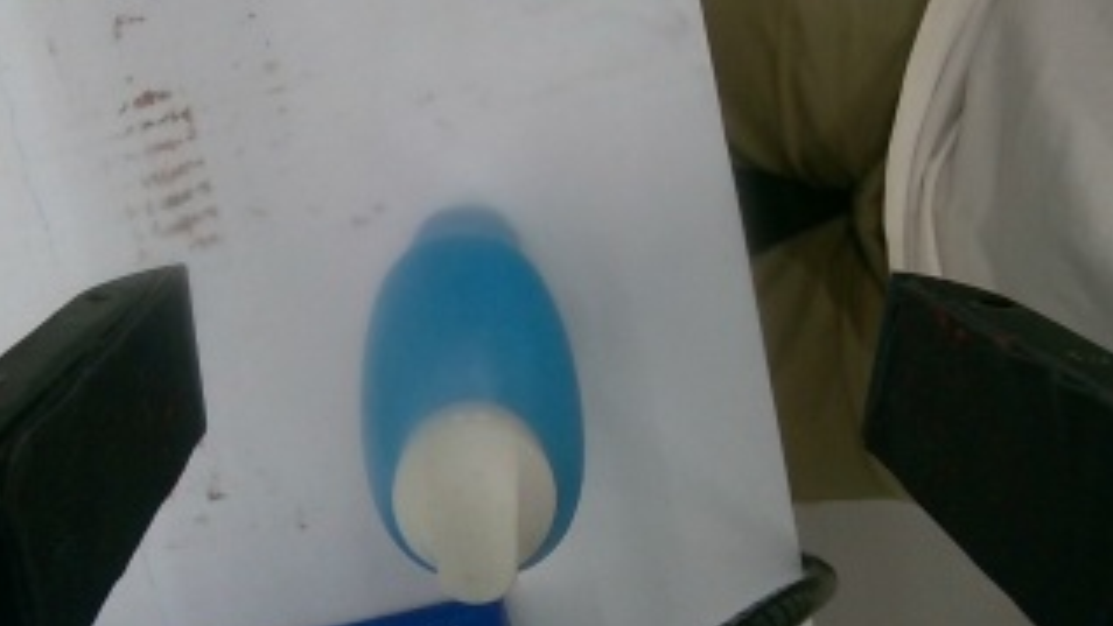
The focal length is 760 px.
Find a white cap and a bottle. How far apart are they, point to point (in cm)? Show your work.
White cap: at (474, 480), depth ≈ 14.0 cm
Bottle: at (474, 421), depth ≈ 14.7 cm
Gap across the image ≈ 0.9 cm
Depth gap = 14.7 − 14.0 = 0.7 cm
Distance = √(gap across the image² + depth gap²) = √(0.9² + 0.7²) = 1.1 cm
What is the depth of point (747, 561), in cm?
34.3
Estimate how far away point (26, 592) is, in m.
0.06
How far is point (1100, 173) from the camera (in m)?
0.33
